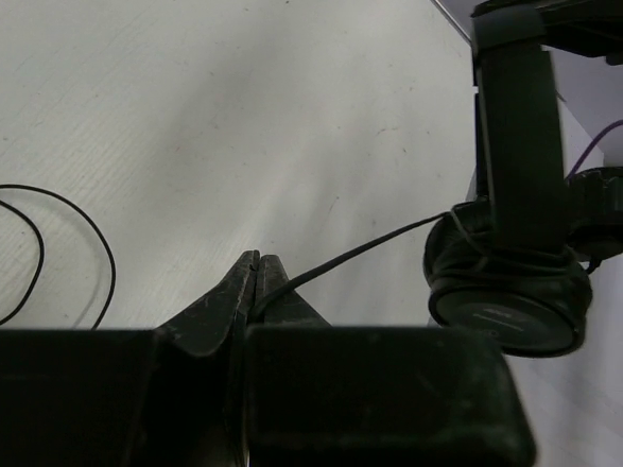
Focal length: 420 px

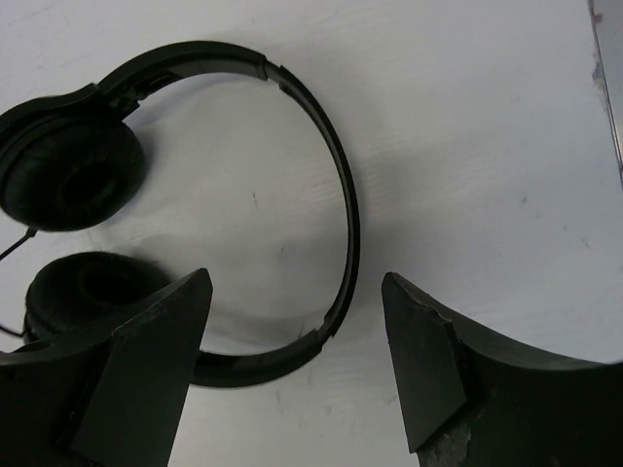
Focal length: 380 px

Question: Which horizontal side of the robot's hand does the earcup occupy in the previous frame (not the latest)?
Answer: right

